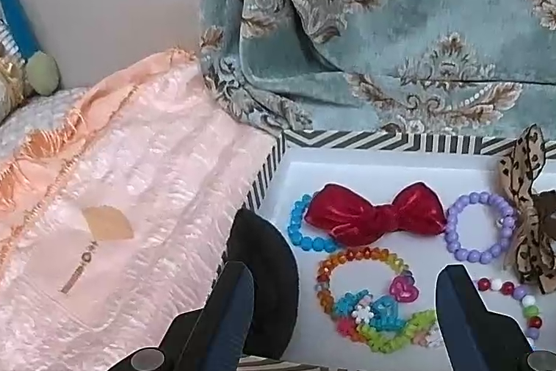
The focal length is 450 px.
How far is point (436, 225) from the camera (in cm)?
34.1
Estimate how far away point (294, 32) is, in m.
0.503
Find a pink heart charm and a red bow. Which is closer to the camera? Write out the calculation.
Pink heart charm: pixel (403, 289), depth ~ 30.4 cm
Red bow: pixel (338, 209), depth ~ 34.7 cm
Comparison: 30.4 < 34.7
Answer: pink heart charm
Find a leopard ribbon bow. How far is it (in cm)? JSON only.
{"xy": [533, 259], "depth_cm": 30.2}
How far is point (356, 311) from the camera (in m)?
0.296
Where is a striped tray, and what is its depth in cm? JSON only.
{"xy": [325, 153], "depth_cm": 41.9}
